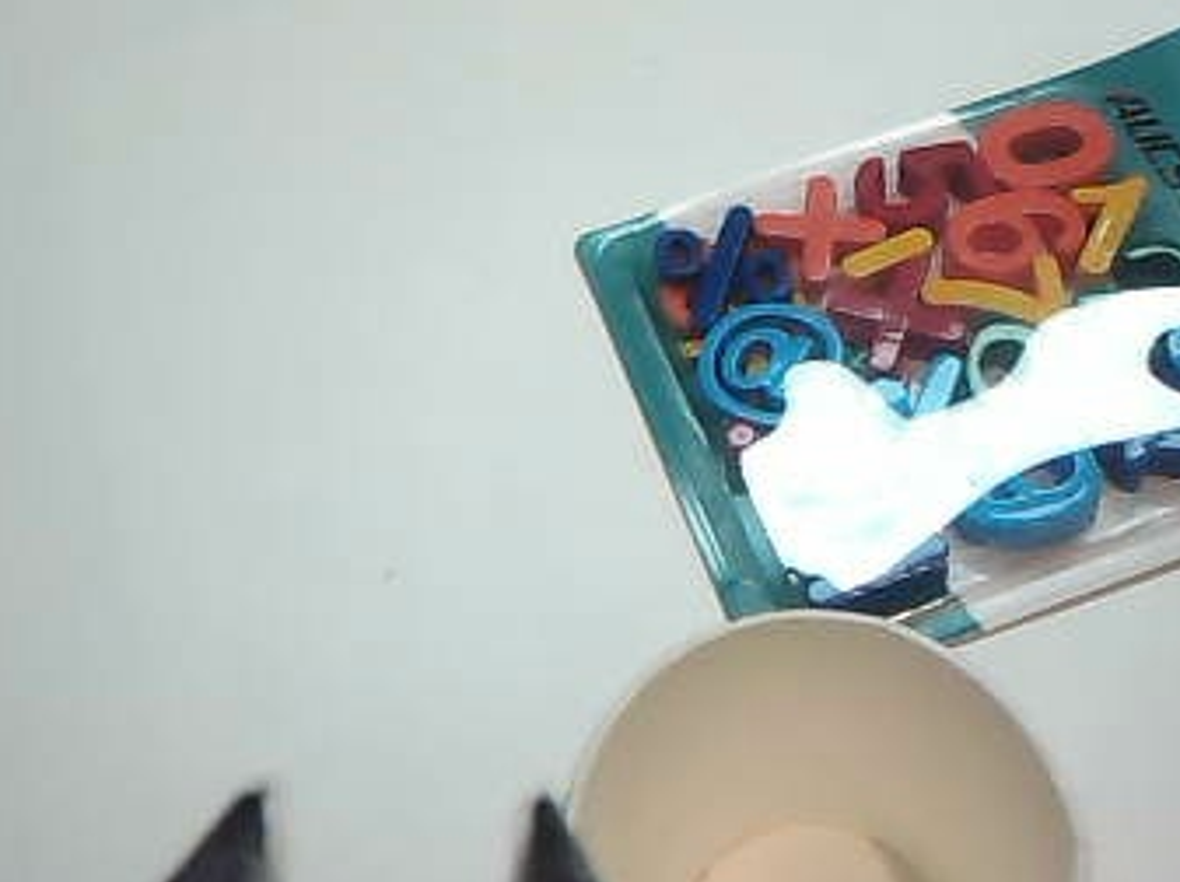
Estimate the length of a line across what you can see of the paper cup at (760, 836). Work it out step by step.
Physical span ≈ 7.2 cm
Edges: (579, 836), (1076, 836)
Span in pixels = 1076 - 579 = 497 px
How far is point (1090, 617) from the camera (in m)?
0.33
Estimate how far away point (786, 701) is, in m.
0.27
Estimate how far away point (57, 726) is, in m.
0.35
